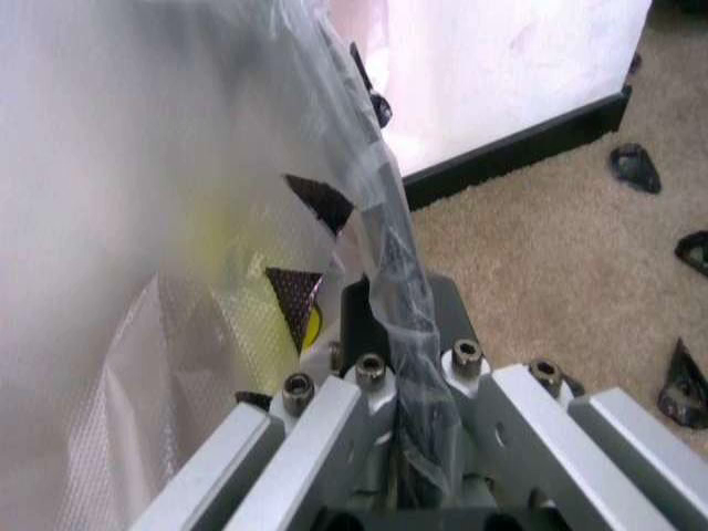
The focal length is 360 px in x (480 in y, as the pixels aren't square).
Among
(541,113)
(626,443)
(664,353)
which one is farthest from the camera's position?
(541,113)

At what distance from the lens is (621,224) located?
459mm

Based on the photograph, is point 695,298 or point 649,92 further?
point 649,92

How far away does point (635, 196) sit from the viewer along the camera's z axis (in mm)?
474

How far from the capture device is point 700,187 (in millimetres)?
462

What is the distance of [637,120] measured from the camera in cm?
53.8

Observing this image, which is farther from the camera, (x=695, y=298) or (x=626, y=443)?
(x=695, y=298)

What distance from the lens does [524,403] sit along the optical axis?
0.231ft

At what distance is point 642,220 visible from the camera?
455mm

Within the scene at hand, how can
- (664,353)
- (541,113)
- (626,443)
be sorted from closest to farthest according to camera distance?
(626,443) → (664,353) → (541,113)

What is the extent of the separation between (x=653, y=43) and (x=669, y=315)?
440mm

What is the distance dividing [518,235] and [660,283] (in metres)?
0.159

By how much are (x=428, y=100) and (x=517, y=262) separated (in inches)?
7.58

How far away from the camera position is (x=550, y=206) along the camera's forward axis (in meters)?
0.493

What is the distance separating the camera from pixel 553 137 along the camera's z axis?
51.3 centimetres

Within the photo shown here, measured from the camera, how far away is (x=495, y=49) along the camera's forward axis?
420mm

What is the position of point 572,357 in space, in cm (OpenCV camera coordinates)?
(24.7, 7.3, 39.1)

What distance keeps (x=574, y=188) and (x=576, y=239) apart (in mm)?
71

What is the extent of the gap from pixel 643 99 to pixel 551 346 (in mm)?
391

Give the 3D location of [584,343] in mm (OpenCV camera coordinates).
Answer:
(264, 61, 395)

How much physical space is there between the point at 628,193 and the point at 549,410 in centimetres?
54.3

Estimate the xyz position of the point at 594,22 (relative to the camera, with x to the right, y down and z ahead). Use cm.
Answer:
(30.1, -22.6, 43.0)
